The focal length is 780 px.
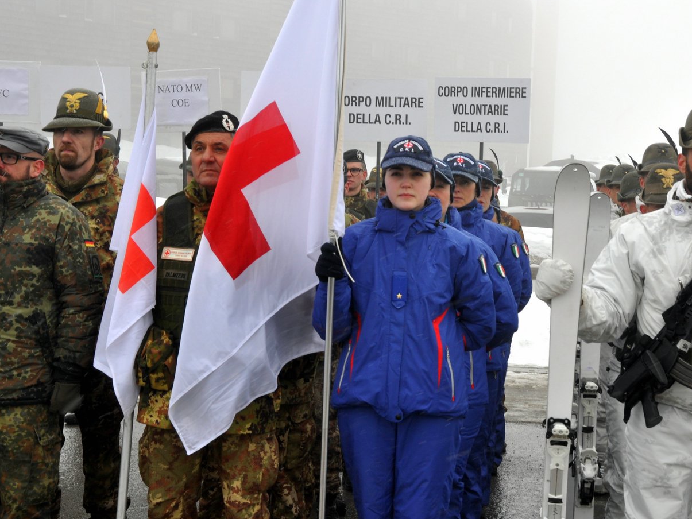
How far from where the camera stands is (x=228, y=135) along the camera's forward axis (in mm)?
4150

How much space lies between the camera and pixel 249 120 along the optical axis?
12.6 ft

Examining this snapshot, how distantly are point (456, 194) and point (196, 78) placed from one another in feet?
14.7

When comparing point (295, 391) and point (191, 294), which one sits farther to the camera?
point (295, 391)

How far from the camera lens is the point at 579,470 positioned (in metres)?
4.34

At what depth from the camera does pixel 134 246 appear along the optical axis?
3.91 metres

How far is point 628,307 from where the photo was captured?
378cm

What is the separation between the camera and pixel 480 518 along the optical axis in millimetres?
5401

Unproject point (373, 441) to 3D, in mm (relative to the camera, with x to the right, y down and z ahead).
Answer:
(131, 862, 3710)

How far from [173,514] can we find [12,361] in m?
1.11

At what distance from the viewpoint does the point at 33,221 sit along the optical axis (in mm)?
4082

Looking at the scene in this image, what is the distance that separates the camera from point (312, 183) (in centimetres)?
389

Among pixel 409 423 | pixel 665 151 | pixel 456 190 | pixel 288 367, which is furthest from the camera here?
pixel 665 151

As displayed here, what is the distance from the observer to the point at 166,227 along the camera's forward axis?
4.09 meters

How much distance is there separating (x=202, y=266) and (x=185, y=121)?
6.05 m

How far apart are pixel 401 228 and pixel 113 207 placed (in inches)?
87.1

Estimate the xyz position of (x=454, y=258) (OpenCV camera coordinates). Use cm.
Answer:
(54, 0, 387)

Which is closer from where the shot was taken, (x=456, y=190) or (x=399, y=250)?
(x=399, y=250)

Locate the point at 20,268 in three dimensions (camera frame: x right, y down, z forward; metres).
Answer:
(-1.65, 0.04, 4.02)

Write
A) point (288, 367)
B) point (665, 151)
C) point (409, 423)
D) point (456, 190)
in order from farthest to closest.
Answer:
point (665, 151) → point (456, 190) → point (288, 367) → point (409, 423)

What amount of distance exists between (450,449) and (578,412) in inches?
47.5

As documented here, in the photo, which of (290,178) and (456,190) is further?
(456,190)

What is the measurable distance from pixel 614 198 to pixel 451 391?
6.60 meters
